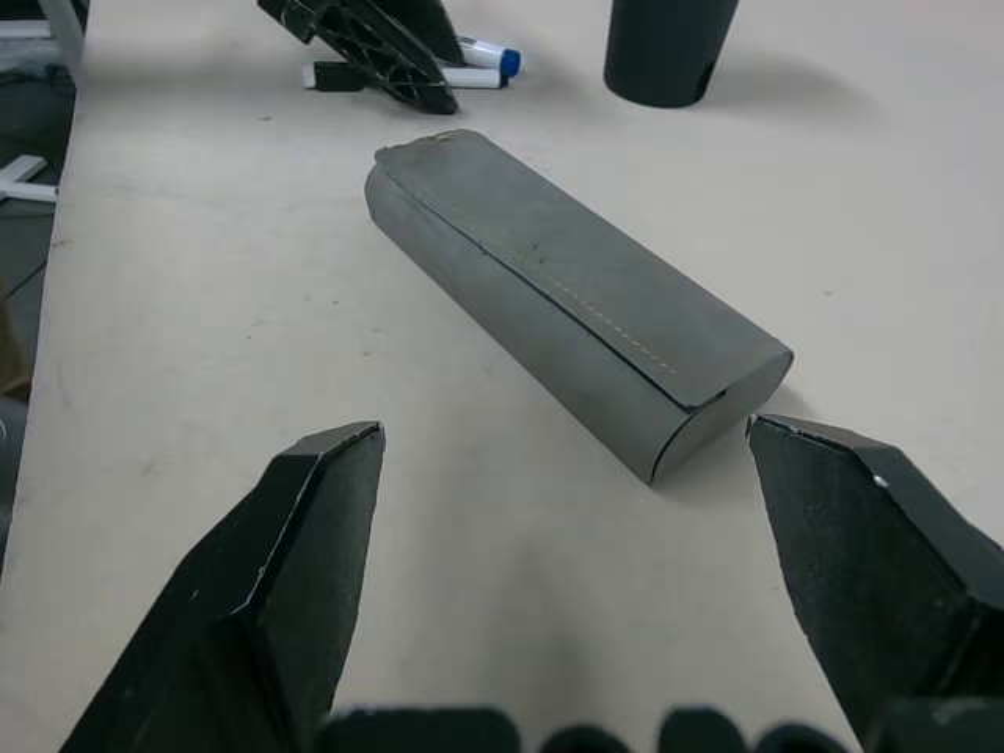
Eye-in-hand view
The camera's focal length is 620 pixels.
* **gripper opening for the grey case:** 5.1 cm
